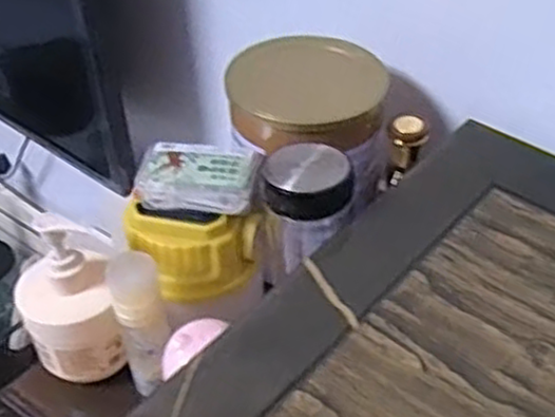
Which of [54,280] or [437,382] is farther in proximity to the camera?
[54,280]

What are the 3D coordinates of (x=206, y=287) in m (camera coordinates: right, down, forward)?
(-0.054, 0.062, 0.609)

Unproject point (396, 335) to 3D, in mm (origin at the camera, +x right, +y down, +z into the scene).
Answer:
(73, 78, 470)

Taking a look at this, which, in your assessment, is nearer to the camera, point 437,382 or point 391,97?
point 437,382

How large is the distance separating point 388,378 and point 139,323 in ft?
0.688

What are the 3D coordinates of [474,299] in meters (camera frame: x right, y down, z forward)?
(0.128, 0.059, 0.488)

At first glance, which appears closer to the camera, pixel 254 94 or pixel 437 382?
pixel 437 382

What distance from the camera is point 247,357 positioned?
46.0cm

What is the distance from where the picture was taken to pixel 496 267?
0.507 metres

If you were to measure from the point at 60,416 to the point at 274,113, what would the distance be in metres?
0.300

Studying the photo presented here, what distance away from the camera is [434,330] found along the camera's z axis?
47.2cm

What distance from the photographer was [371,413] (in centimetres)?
42.9

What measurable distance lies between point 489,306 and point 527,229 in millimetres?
82

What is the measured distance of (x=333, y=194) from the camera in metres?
0.530

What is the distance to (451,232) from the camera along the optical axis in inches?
21.16

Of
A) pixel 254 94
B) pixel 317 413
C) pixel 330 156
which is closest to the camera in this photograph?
pixel 317 413

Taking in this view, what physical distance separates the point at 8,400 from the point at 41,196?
78.0 cm

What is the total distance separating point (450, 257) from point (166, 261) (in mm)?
214

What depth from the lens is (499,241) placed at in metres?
0.525

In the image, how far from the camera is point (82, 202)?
1.364 meters

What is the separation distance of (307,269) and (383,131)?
173mm

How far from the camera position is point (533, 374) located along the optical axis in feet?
1.456

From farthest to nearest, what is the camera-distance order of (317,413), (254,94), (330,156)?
1. (254,94)
2. (330,156)
3. (317,413)
